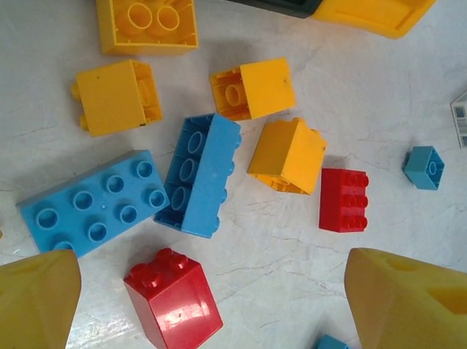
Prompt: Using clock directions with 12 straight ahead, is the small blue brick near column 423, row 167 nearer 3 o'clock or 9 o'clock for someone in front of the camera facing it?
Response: 9 o'clock

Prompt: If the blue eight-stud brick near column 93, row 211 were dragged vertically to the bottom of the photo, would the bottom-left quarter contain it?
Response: yes

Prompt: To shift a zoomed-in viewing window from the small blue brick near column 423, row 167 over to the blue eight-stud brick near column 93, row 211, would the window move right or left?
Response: left

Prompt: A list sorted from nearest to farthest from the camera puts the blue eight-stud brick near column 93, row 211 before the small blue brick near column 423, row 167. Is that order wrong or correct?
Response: correct

